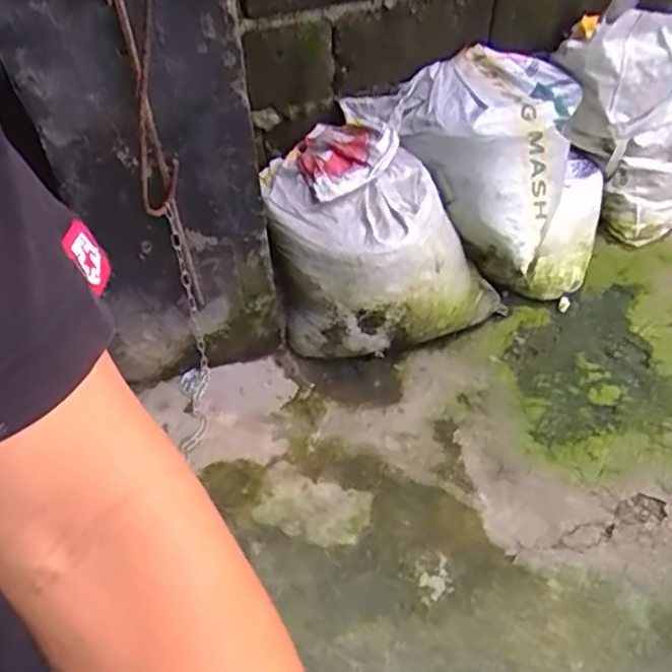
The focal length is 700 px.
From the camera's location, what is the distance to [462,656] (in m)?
1.273

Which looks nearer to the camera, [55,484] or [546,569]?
[55,484]

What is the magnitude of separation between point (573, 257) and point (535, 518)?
66.4 centimetres

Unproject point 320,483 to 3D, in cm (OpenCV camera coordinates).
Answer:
(-3.2, 30.4, 143.8)

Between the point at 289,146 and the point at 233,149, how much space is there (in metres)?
0.536

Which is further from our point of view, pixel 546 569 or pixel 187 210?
pixel 546 569

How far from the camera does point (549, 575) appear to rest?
4.442 ft

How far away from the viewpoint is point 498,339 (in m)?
1.679

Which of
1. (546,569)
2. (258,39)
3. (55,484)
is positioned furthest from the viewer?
(258,39)

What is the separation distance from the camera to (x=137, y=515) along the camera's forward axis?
0.252m

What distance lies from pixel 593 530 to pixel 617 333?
1.690 feet

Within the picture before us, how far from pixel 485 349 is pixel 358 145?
1.857 feet

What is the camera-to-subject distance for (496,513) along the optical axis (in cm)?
141.6

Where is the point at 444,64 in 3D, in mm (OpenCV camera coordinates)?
(240, -603, 1552)

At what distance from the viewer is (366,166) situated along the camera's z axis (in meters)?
1.480

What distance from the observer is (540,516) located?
1417 mm

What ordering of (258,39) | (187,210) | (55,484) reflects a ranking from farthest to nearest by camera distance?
(258,39)
(187,210)
(55,484)

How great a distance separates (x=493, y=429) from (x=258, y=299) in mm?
581

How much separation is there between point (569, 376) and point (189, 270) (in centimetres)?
88.5

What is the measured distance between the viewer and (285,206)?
1.467 metres

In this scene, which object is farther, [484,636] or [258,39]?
[258,39]

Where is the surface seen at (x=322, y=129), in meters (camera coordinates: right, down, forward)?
(-0.031, -0.475, 1.604)

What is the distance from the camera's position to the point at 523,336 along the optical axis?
1.679 meters
